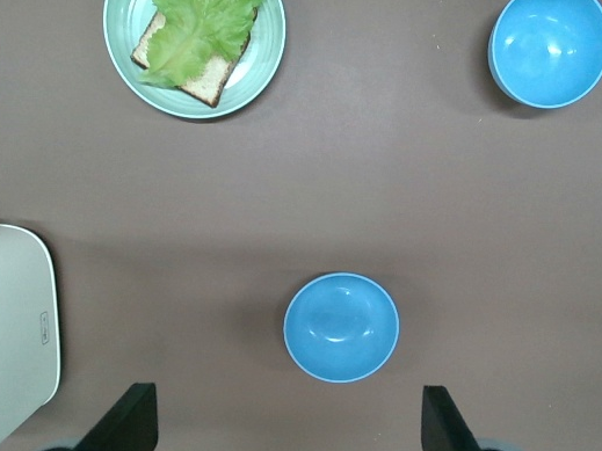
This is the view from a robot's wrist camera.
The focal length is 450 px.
distance from the surface at (74, 228) to the surface at (104, 205) is roughly 4.7 cm
The depth of the surface at (580, 26) is 49.2 cm.
In the real scene, the surface at (580, 26) and the surface at (37, 191) are separated by 66.0 cm, point to point.
Looking through the camera, the surface at (150, 408) is about 14.9 cm away.
From the lens, the surface at (89, 67) is about 52.6 cm away.
The distance of the surface at (208, 238) from the surface at (89, 67) is about 23.9 cm.
